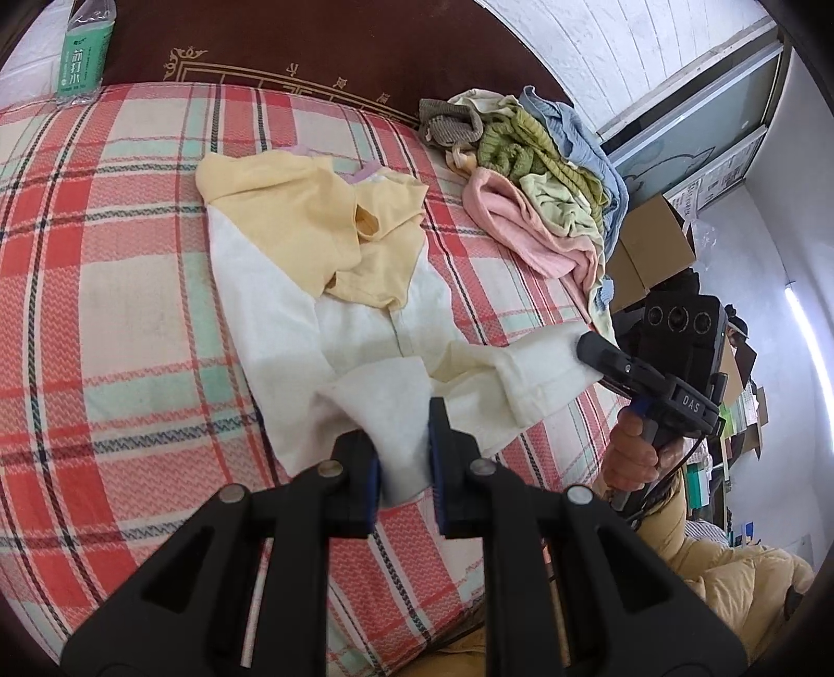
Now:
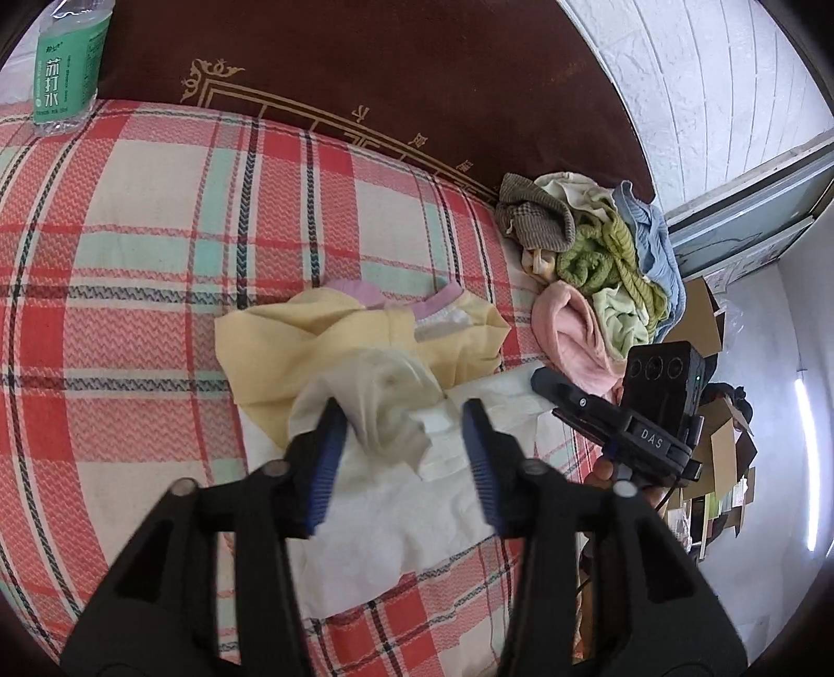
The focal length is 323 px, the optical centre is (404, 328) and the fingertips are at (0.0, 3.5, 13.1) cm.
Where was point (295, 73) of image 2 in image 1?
[243, 48]
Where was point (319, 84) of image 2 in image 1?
[260, 52]
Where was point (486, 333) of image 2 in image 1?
[406, 190]
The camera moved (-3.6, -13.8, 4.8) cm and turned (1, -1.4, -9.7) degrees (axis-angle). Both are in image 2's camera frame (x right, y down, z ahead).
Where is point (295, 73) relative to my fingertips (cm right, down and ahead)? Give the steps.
Same point in image 1: (243, 48)
Lens distortion: too large to triangulate
Depth by eye ≈ 18.5 cm
Right of the camera ≈ -8.6 cm
Down from the camera ≈ -20.3 cm
Offset = (right, down, depth) - fingertips = (-8.6, -20.3, 18.5) - (0.0, 3.5, 13.1) = (-8.6, -23.8, 5.4) cm
Between the fingers? no
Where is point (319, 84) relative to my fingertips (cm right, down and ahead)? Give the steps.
Same point in image 1: (260, 52)
Lens distortion: too large to triangulate
Depth by eye ≈ 20.3 cm
Right of the camera ≈ -7.0 cm
Down from the camera ≈ -20.2 cm
Offset = (right, down, depth) - fingertips = (-7.0, -20.2, 20.3) - (0.0, 3.5, 13.1) = (-7.0, -23.7, 7.2) cm
Between the fingers? no
